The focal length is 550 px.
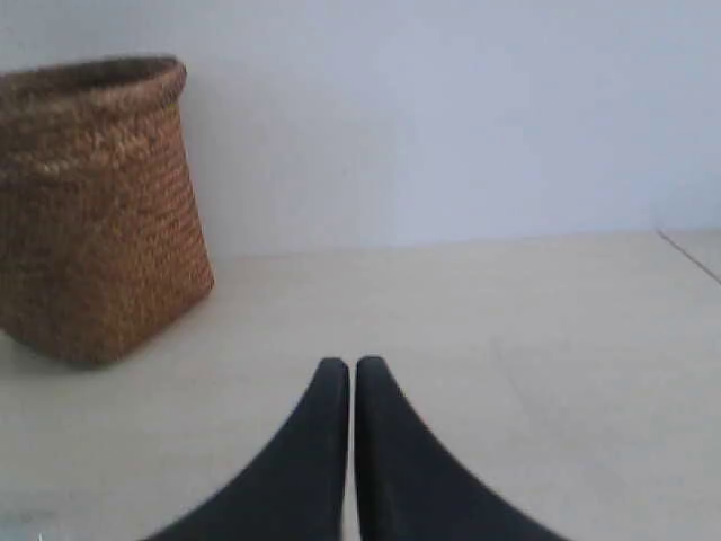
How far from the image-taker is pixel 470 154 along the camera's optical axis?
24.27 inches

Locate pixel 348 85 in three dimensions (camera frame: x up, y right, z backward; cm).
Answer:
(16.7, -1.0, -57.7)

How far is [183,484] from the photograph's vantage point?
15.51 inches

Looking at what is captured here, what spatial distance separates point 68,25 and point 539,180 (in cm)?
51.6

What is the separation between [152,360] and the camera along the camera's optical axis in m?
0.54

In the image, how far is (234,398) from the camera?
47.5 centimetres

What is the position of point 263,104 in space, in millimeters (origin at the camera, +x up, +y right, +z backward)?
(149, -101, -588)

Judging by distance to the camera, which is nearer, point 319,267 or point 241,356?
point 241,356

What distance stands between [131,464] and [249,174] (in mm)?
327

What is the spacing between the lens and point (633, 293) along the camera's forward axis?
57.7 cm

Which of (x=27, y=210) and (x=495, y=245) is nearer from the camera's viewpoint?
(x=27, y=210)

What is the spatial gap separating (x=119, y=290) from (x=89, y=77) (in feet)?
0.71

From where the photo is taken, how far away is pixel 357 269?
68.4 centimetres

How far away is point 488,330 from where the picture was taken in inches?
21.13

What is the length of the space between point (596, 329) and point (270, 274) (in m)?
0.38

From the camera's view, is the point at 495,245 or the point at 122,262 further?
the point at 495,245

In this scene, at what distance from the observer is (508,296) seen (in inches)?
23.29

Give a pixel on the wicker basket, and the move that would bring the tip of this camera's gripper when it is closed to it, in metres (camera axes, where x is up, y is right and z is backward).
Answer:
(96, 203), offset (0.065, -0.208, -0.325)
